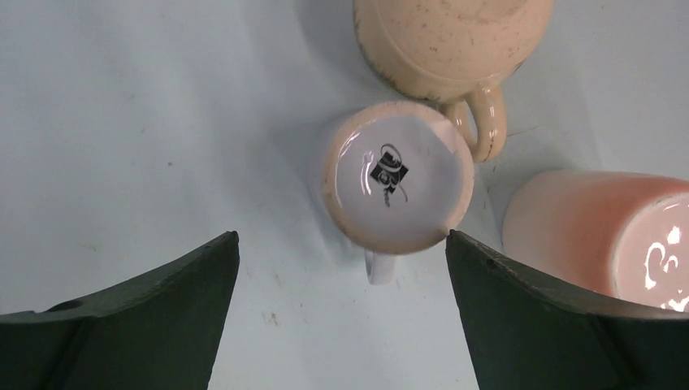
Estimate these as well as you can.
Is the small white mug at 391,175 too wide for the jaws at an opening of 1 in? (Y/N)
Y
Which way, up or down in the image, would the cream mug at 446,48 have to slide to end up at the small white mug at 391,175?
down
